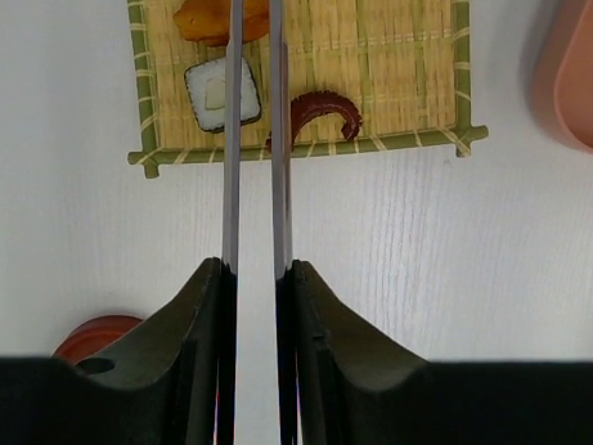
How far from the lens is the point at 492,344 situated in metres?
0.359

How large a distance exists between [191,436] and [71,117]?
0.326 m

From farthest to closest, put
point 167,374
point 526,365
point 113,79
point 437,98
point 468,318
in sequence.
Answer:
point 468,318, point 113,79, point 437,98, point 167,374, point 526,365

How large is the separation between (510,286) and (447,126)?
122 millimetres

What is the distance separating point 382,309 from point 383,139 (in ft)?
0.395

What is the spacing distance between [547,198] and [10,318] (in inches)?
15.73

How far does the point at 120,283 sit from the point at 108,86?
0.468ft

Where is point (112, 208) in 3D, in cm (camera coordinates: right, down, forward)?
(-13.3, -1.0, 35.5)

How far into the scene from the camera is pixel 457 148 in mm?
305

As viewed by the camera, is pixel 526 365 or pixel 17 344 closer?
pixel 526 365

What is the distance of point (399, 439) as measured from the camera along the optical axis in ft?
0.143

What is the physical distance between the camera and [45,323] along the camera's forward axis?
379 mm

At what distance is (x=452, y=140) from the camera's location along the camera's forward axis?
0.306m

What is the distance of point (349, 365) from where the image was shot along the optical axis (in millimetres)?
74

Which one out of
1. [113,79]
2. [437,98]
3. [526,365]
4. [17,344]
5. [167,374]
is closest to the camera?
[526,365]

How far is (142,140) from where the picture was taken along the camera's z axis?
0.319 metres

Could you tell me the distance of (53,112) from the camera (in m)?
0.341

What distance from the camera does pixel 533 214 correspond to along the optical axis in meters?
0.337

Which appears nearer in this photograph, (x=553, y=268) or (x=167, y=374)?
(x=167, y=374)

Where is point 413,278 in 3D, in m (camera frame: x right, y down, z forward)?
(0.080, 0.038, 0.352)

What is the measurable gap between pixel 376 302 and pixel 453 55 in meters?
0.171

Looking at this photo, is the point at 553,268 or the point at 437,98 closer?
the point at 437,98

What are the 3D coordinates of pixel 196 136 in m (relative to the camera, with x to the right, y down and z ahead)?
(-0.066, -0.057, 0.327)
